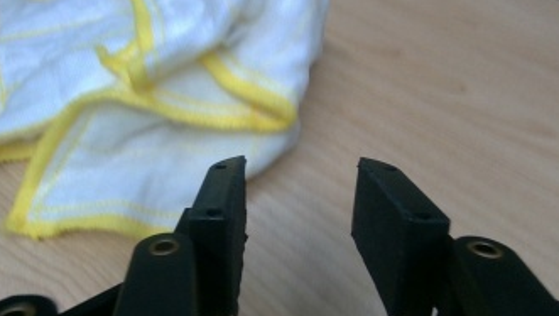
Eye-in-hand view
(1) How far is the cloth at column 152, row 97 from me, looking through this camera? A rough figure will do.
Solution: 6in
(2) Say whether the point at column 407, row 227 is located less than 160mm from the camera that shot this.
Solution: yes
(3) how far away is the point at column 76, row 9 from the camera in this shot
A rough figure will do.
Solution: 9in
